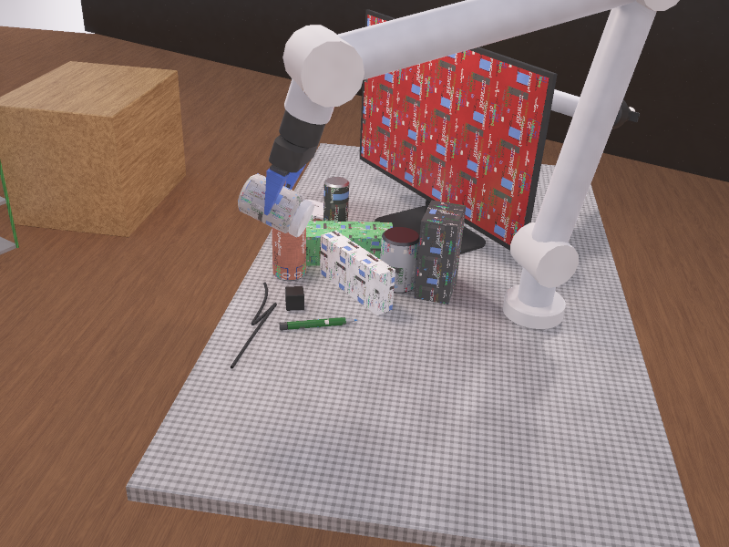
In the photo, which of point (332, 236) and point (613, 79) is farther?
point (332, 236)

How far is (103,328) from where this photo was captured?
2.466 m

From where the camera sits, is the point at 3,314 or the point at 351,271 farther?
the point at 3,314

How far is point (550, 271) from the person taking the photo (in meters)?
1.289

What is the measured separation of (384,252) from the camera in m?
1.403

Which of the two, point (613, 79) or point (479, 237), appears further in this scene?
point (479, 237)

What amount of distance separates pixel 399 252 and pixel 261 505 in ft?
1.887

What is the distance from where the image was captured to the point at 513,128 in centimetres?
134.6

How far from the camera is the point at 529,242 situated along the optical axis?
1306mm

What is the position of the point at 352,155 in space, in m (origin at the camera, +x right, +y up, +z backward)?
(-0.034, 0.326, -2.048)

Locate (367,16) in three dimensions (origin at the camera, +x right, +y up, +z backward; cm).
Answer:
(0.7, 56.7, -163.8)

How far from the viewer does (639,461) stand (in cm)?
106.5

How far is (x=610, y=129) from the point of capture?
47.35 inches

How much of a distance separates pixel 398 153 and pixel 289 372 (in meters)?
0.662

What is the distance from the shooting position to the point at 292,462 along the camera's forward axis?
1.033m

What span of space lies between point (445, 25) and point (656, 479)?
69.1cm

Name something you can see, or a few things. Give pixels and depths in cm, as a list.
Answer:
- can (289,255): 142.0 cm
- box (357,273): 137.2 cm
- block (294,298): 135.0 cm
- jar (282,210): 107.0 cm

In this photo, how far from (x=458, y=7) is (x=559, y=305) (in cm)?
59.0
